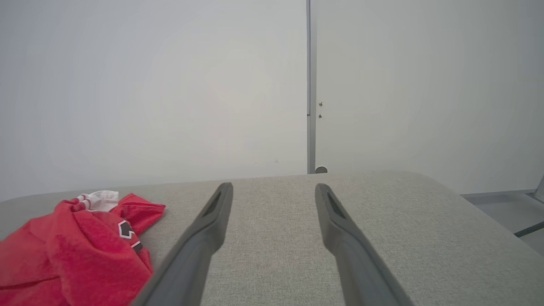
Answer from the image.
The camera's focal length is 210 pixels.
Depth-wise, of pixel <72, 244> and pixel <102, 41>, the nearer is pixel <72, 244>.
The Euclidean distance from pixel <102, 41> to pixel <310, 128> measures 24.4 in.
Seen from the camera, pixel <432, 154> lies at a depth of 29.3 in.
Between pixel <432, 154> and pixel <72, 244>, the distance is 37.5 in.
